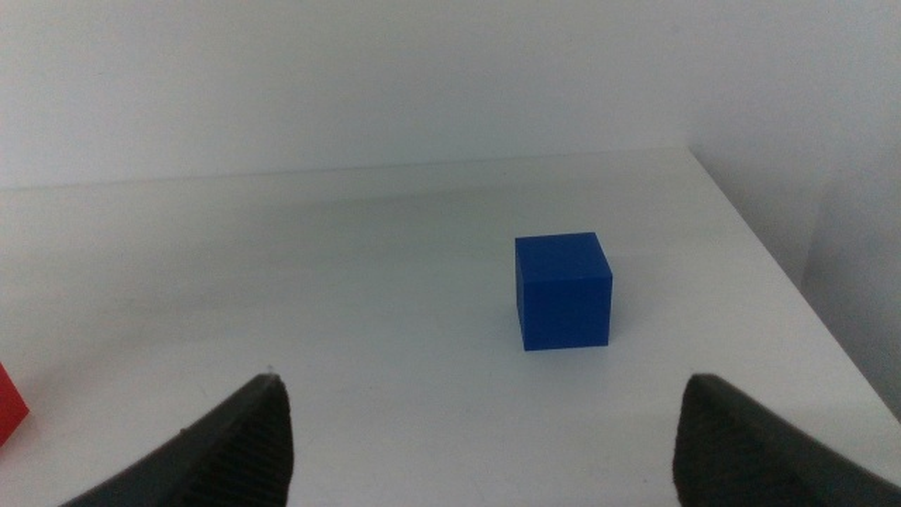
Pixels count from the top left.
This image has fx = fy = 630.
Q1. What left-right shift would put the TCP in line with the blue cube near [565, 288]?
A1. Right: 2.3 inches.

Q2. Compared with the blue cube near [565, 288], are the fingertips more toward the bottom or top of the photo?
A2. Bottom.

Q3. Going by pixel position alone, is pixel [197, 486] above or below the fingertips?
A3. Below.

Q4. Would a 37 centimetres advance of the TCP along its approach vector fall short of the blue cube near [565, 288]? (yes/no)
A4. No.

